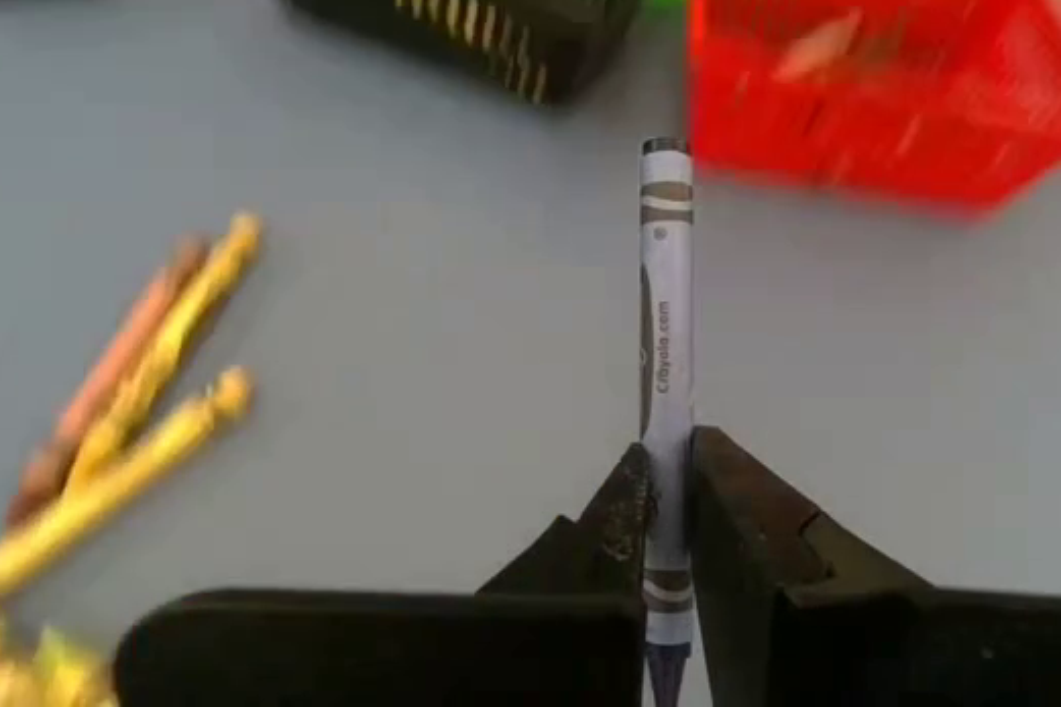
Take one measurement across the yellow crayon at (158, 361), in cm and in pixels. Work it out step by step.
Actual size ≈ 9.4 cm
Opposite edges: (67, 495), (256, 219)
Apparent size = sqrt((256 - 67)^2 + (495 - 219)^2) = 335 px
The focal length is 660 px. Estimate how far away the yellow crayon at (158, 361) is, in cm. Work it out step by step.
Depth = focal length * actual size / apparent size = 660 * 9.4 / 335 = 18.5 cm
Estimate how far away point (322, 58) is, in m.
0.265
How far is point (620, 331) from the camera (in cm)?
21.2
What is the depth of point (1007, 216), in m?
0.270
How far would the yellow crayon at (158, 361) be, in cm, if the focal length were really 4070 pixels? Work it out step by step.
Depth = focal length * actual size / apparent size = 4070 * 9.4 / 335 = 114.2 cm
